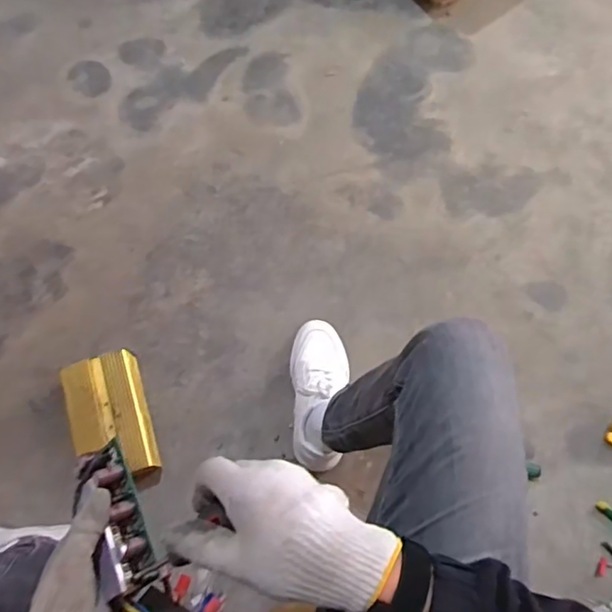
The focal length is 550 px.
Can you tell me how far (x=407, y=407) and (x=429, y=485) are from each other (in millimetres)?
89

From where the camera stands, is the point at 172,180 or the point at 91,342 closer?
the point at 91,342

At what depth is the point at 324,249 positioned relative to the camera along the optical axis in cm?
106.9

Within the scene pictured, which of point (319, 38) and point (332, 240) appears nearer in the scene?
point (332, 240)

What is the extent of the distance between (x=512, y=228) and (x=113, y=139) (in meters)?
0.86

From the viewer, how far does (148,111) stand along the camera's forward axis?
1.21m

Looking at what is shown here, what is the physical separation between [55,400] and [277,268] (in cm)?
47.2

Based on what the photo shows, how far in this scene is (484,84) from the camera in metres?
1.23

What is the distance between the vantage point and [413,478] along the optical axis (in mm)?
532

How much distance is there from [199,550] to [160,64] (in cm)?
115.8

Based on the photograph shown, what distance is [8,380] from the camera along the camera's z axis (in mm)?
996

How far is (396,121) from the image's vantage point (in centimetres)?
118.6

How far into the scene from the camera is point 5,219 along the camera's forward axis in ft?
3.74

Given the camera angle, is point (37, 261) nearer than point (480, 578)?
No

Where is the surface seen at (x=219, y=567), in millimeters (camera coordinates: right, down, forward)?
(-57, 174, 368)

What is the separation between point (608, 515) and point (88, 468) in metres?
0.85

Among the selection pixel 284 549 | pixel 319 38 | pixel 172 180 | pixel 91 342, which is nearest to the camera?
pixel 284 549

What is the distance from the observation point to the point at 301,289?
41.25 inches

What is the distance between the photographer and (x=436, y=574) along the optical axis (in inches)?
14.14

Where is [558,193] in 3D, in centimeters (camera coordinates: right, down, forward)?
(51.7, -23.1, 113.3)

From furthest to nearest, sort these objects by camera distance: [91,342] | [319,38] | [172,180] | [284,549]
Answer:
1. [319,38]
2. [172,180]
3. [91,342]
4. [284,549]

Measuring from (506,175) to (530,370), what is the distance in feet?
1.41

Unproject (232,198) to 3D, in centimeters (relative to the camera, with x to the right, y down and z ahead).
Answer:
(-14.8, -21.7, 111.4)
